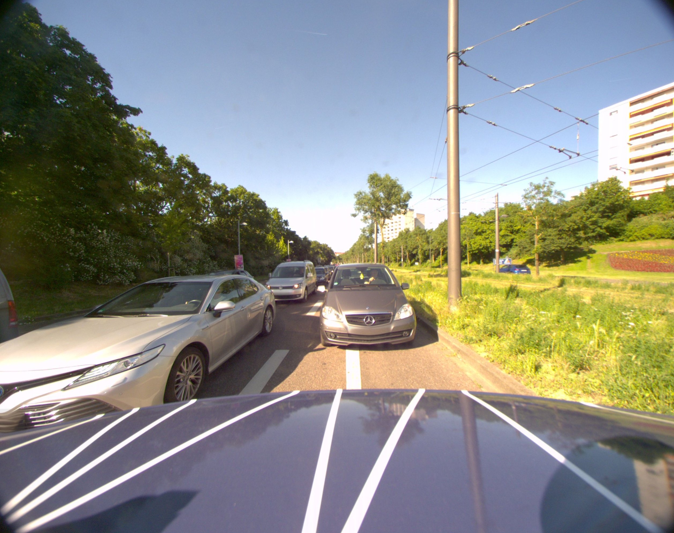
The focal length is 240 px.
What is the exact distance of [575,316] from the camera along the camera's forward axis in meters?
5.23

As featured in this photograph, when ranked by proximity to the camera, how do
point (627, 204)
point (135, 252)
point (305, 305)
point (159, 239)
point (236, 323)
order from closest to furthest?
point (236, 323), point (305, 305), point (135, 252), point (159, 239), point (627, 204)

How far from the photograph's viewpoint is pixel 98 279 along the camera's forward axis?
14452 millimetres

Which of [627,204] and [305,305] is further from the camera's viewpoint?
[627,204]

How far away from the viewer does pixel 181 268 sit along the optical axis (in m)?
19.7

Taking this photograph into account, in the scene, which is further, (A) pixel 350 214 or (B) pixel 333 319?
(A) pixel 350 214

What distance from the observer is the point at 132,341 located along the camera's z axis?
106 inches

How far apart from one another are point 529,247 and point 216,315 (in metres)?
43.7

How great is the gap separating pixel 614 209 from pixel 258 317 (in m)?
51.5

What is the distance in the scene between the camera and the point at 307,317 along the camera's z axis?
7.89m

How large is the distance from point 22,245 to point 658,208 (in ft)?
220

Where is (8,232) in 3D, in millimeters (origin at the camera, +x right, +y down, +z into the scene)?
(-15308, -1580, 11568)

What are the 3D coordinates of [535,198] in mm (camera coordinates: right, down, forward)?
(15707, -5385, 19104)

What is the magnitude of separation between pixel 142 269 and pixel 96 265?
2079 millimetres

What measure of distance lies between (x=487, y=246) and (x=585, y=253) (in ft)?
47.0

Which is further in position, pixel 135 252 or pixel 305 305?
pixel 135 252

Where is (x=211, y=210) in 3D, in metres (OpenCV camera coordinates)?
(-13.52, -6.06, 26.45)

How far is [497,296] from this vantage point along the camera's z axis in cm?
992

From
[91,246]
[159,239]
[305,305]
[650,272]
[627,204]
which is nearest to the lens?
[305,305]

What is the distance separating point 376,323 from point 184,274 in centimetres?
2082

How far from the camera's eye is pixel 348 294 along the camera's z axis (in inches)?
195

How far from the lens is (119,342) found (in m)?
2.70

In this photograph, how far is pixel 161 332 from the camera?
2877mm
